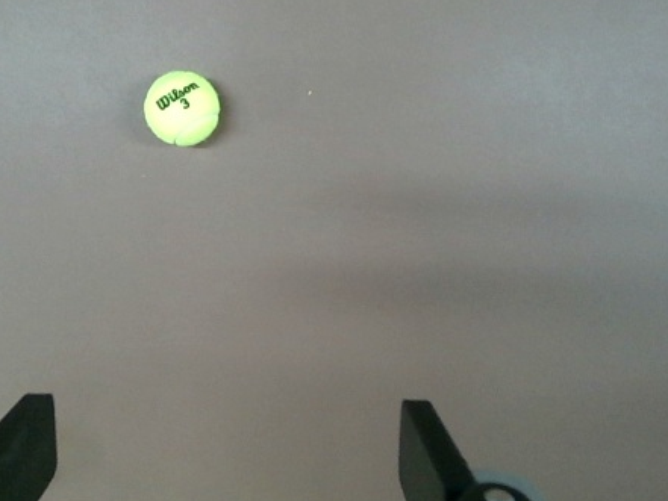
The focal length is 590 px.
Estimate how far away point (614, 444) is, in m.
0.637
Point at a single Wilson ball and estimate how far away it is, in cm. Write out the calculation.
Pixel: (184, 108)
Opposite edges: (143, 102), (219, 113)
Span in pixels = sqrt((219 - 143)^2 + (113 - 102)^2) = 77 px
True span ≈ 6.9 cm
Distance = focal length * true span / span in pixels = 590 * 6.9 / 77 = 52.9 cm
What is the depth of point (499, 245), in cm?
60.2
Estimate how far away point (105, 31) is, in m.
0.565
